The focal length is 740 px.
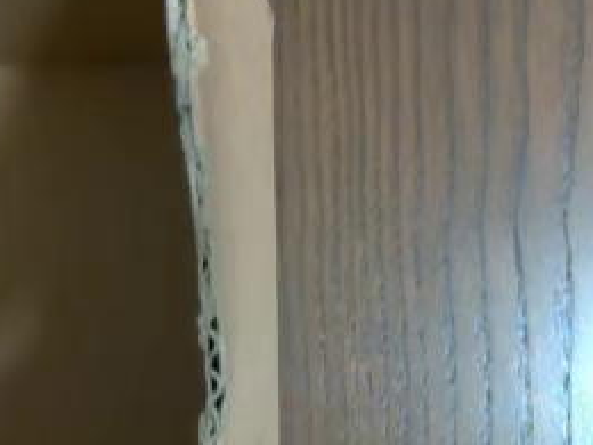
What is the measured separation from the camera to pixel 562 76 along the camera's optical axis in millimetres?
179

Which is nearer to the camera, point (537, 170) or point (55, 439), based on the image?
point (55, 439)

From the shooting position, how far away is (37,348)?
158mm

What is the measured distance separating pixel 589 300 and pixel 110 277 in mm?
108

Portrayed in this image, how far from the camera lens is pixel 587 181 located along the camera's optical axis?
0.176m

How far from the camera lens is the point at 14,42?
15.4cm

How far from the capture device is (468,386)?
17.0 centimetres

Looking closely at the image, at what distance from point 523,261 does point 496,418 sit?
0.119 feet

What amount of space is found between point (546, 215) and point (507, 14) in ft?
0.161

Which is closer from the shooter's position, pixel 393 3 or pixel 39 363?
pixel 39 363

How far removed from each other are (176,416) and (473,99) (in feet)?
0.328

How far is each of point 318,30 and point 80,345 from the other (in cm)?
9.3

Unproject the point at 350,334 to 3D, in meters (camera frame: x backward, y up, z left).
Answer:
(-0.172, -0.026, -0.012)

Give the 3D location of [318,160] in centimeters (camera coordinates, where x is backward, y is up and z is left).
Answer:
(-17.7, 1.5, -0.5)

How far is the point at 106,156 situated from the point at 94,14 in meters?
0.034

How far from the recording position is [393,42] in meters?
0.181

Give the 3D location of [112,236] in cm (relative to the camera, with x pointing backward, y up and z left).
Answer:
(-16.2, -0.3, 4.1)

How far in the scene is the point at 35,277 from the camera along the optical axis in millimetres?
161

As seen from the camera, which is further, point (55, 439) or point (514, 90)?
point (514, 90)

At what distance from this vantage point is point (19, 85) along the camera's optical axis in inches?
6.58

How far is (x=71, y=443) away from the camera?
0.155m
